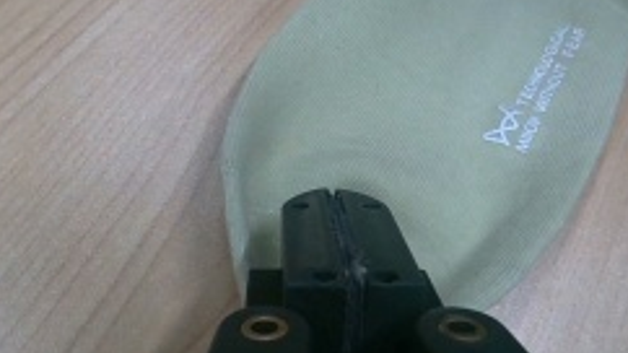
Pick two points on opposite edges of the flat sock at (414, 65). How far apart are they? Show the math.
Real span: about 7.6 cm
Edges: (309, 2), (589, 170)
Apparent span = sqrt((589 - 309)^2 + (170 - 2)^2) = 327 px
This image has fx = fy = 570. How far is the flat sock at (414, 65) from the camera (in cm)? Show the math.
Depth = focal length * real span / apparent span = 570 * 7.6 / 327 = 13.2 cm
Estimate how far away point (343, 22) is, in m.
0.129
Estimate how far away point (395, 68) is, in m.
0.123
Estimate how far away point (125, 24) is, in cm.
13.4
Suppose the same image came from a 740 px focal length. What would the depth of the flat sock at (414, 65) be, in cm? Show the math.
Depth = focal length * real span / apparent span = 740 * 7.6 / 327 = 17.2 cm
